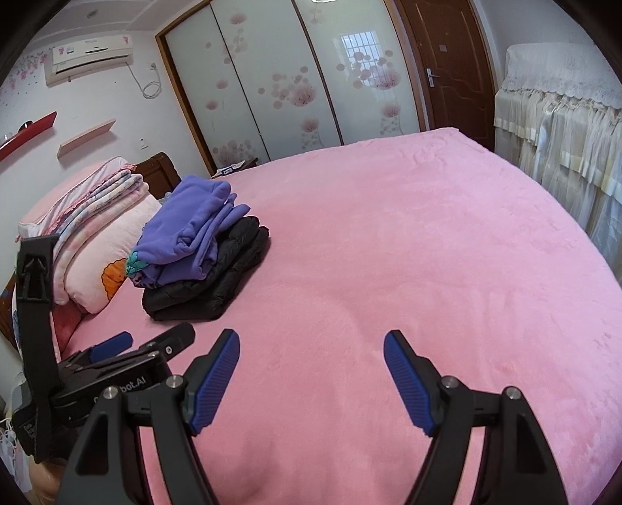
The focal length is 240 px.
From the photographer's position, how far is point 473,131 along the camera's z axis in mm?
1937

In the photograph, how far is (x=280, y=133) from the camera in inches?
76.62

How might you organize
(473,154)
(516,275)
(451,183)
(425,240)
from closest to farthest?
(516,275), (425,240), (451,183), (473,154)

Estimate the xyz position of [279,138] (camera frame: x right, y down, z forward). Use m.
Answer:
(-0.280, -1.033, 1.977)

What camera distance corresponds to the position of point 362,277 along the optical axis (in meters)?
0.413

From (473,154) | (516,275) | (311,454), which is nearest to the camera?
(311,454)

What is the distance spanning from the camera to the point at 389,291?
0.365 meters

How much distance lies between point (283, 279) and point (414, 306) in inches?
10.23

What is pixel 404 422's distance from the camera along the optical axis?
198 millimetres

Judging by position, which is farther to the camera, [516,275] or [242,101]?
[242,101]

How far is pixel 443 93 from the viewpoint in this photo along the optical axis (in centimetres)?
180.4

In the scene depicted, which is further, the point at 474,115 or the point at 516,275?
the point at 474,115

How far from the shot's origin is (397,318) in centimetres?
31.9

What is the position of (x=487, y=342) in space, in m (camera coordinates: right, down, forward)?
(0.229, 0.113, 0.232)

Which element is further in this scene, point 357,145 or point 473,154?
point 357,145

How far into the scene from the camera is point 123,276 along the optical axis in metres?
0.727

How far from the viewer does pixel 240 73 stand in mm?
1605

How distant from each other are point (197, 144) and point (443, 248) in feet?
7.877

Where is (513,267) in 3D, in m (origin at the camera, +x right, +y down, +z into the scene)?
(0.348, 0.020, 0.301)

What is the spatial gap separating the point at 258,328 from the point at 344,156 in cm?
98.5

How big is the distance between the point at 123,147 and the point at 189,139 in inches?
30.86

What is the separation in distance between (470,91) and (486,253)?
2.571 m

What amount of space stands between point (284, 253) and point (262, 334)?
9.01 inches
